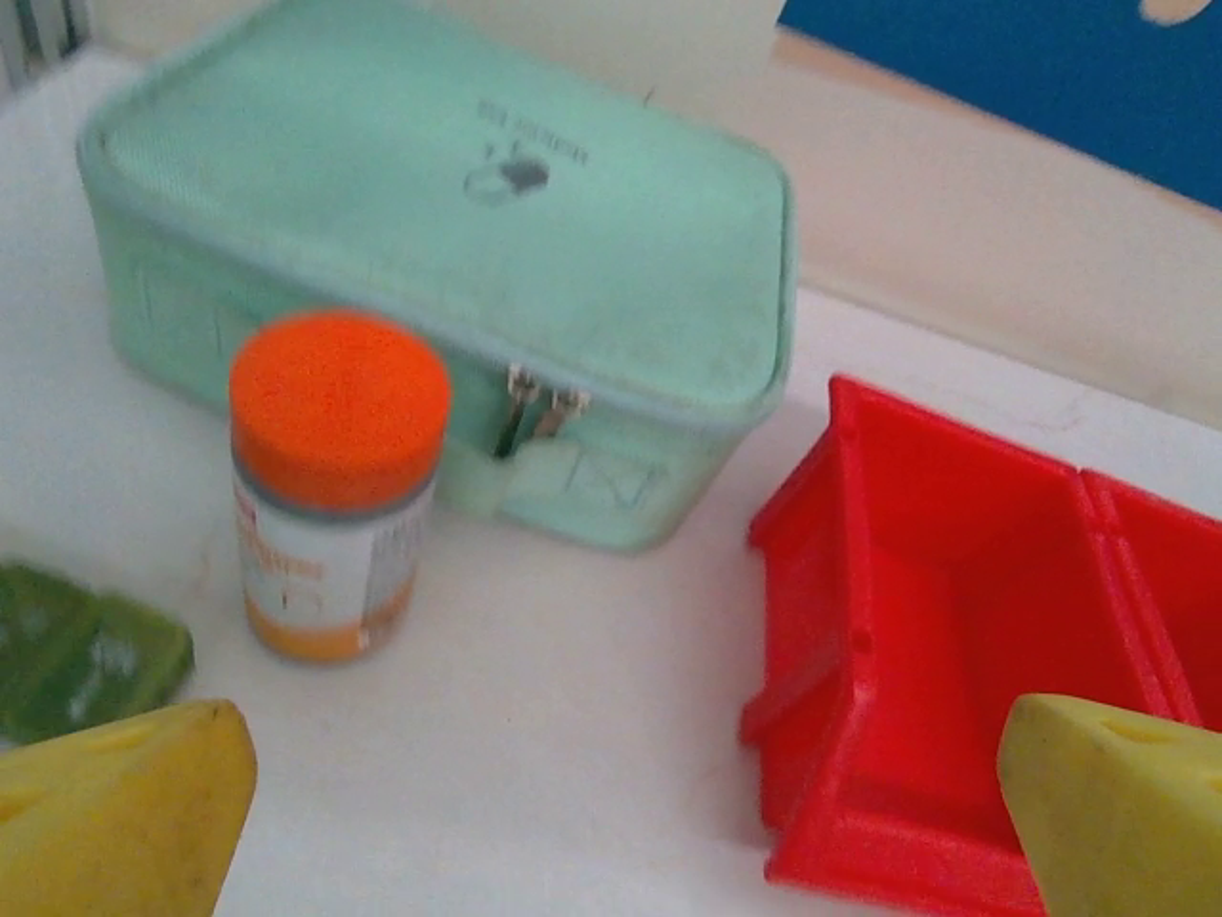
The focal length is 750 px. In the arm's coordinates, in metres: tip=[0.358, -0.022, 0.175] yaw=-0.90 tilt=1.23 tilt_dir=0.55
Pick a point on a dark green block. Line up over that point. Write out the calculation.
Dark green block: at (77, 660)
Where the gripper would land: below the image
Gap right in the image ≈ -0.109 m
Gap up in the image ≈ 0.059 m
Image right, in the arm's axes = (cos(yaw), sin(yaw)) = (cos(-0.90), sin(-0.90)) = (0.622, -0.783)
Image up, in the arm's axes = (-sin(yaw), cos(yaw)) = (0.783, 0.622)
Move = gap right · image right + gap up · image up = -0.109 · (0.622, -0.783) + 0.059 · (0.783, 0.622) = (-0.022, 0.122) m
Target = tip + move = (0.358, -0.022) + (-0.022, 0.122) = (0.336, 0.100) m
Distance to move = √((-0.022)² + 0.122²) = 0.124 m
Already lined up (within 0.02 m)? 0.124 ≥ 0.02, so no
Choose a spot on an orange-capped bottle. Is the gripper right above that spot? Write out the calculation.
Orange-capped bottle: at (335, 488)
Where the gripper would land: below the image
Gap right in the image ≈ -0.049 m
Gap up in the image ≈ 0.075 m
Image right, in the arm's axes = (cos(yaw), sin(yaw)) = (cos(-0.90), sin(-0.90)) = (0.622, -0.783)
Image up, in the arm's axes = (-sin(yaw), cos(yaw)) = (0.783, 0.622)
Move = gap right · image right + gap up · image up = -0.049 · (0.622, -0.783) + 0.075 · (0.783, 0.622) = (0.028, 0.085) m
Target = tip + move = (0.358, -0.022) + (0.028, 0.085) = (0.386, 0.063) m
Distance to move = √(0.028² + 0.085²) = 0.089 m
Lined up (within 0.02 m)? 0.089 ≥ 0.02, so no
